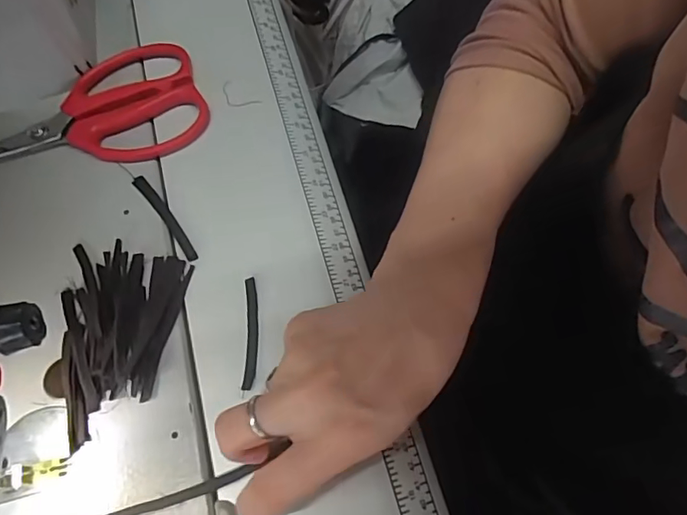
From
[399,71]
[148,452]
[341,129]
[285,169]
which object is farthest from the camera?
[341,129]

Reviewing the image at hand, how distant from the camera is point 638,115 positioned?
0.767ft

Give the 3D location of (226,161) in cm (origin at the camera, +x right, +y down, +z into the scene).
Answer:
(-8.2, -6.7, 35.0)

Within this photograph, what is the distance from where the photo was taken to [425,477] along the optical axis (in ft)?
0.920

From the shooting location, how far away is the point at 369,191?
45.52 inches

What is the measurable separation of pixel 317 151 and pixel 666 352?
0.247 metres

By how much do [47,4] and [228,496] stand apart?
325 mm

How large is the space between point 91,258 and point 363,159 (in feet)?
2.762

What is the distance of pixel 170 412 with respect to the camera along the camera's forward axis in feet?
0.931

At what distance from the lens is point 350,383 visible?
0.728ft

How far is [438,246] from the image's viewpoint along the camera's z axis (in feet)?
0.821

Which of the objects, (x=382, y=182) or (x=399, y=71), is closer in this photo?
(x=399, y=71)

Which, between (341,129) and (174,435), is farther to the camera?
(341,129)

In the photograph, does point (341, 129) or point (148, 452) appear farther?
point (341, 129)

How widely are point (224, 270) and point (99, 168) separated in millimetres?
124

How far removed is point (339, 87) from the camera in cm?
71.9

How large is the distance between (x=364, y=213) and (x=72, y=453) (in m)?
0.948

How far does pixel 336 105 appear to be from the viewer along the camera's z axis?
72.6cm

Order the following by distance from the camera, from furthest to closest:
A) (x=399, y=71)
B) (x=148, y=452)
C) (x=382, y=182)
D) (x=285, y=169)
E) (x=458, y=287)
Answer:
(x=382, y=182)
(x=399, y=71)
(x=285, y=169)
(x=148, y=452)
(x=458, y=287)

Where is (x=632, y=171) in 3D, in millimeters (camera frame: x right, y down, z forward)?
(140, -42, 243)

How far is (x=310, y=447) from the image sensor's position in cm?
21.7

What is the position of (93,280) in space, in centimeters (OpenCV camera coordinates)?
(-15.6, 1.4, 31.4)

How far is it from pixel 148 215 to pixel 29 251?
0.081m
